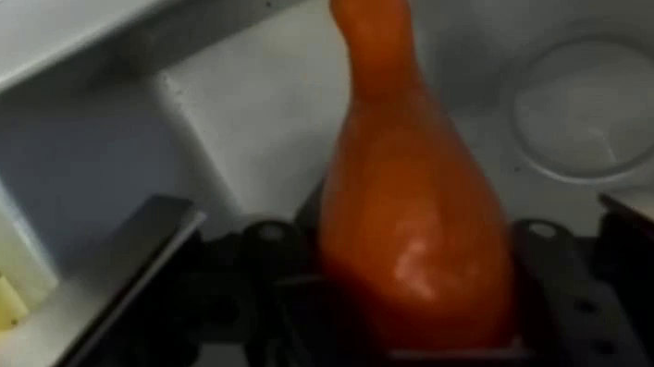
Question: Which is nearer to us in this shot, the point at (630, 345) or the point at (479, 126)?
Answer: the point at (630, 345)

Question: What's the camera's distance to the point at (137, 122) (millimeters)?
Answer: 184 millimetres

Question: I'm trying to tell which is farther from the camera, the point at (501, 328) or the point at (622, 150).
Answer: the point at (622, 150)

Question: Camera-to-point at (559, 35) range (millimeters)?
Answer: 175 millimetres

